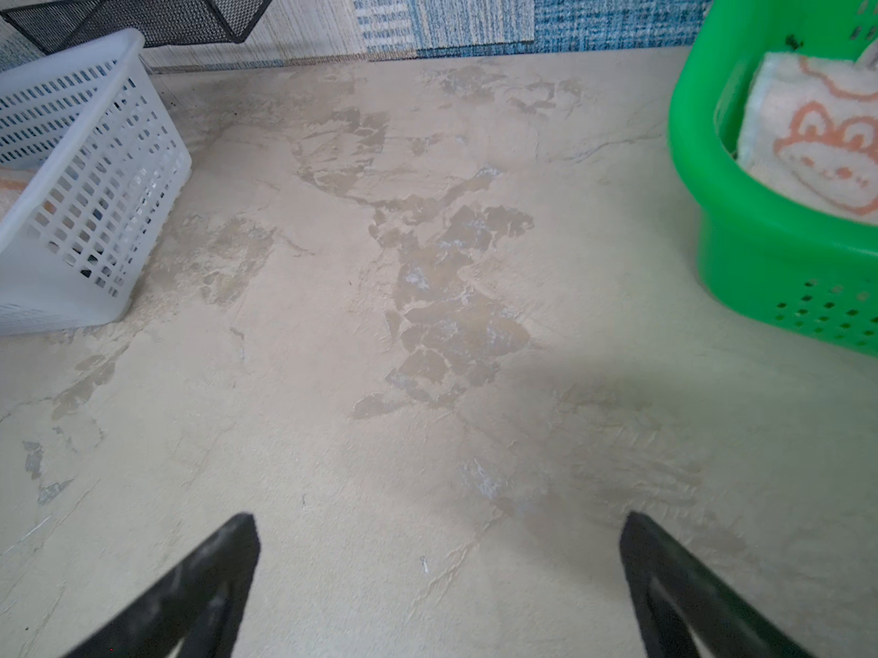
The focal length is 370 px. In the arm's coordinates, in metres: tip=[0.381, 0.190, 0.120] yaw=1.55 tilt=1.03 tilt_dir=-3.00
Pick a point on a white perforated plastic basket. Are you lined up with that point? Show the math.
White perforated plastic basket: pixel (97, 167)
Spot straight below the gripper: (490, 551)
Offset right in the picture ~ -0.285 m
Offset up in the picture ~ 0.252 m
Picture right, in the arm's axes = (cos(yaw), sin(yaw)) = (cos(1.55), sin(1.55)) = (0.021, 1.000)
Picture up, in the arm's axes = (-sin(yaw), cos(yaw)) = (-1.000, 0.021)
Move = offset right * picture right + offset up * picture up = -0.285 * (0.021, 1.000) + 0.252 * (-1.000, 0.021) = (-0.258, -0.280) m
Goal = tip + move = (0.381, 0.190) + (-0.258, -0.280) = (0.123, -0.090) m
Length of the move = sqrt((-0.258)**2 + (-0.280)**2) = 0.381 m
Lined up (within 0.02 m)? 0.381 >= 0.02, so no
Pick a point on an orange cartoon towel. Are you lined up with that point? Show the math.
Orange cartoon towel: pixel (861, 141)
Spot straight below the gripper: (490, 551)
Offset right in the picture ~ 0.194 m
Offset up in the picture ~ 0.154 m
Picture right, in the arm's axes = (cos(yaw), sin(yaw)) = (cos(1.55), sin(1.55)) = (0.021, 1.000)
Picture up, in the arm's axes = (-sin(yaw), cos(yaw)) = (-1.000, 0.021)
Move = offset right * picture right + offset up * picture up = 0.194 * (0.021, 1.000) + 0.154 * (-1.000, 0.021) = (-0.150, 0.197) m
Goal = tip + move = (0.381, 0.190) + (-0.150, 0.197) = (0.231, 0.387) m
Length of the move = sqrt((-0.150)**2 + 0.197**2) = 0.248 m
Lined up (within 0.02 m)? 0.248 >= 0.02, so no
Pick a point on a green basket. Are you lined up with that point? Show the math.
Green basket: pixel (768, 250)
Spot straight below the gripper: (490, 551)
Offset right in the picture ~ 0.108 m
Offset up in the picture ~ 0.076 m
Picture right, in the arm's axes = (cos(yaw), sin(yaw)) = (cos(1.55), sin(1.55)) = (0.021, 1.000)
Picture up, in the arm's axes = (-sin(yaw), cos(yaw)) = (-1.000, 0.021)
Move = offset right * picture right + offset up * picture up = 0.108 * (0.021, 1.000) + 0.076 * (-1.000, 0.021) = (-0.074, 0.110) m
Goal = tip + move = (0.381, 0.190) + (-0.074, 0.110) = (0.307, 0.300) m
Length of the move = sqrt((-0.074)**2 + 0.110**2) = 0.133 m
Lined up (within 0.02 m)? 0.133 >= 0.02, so no
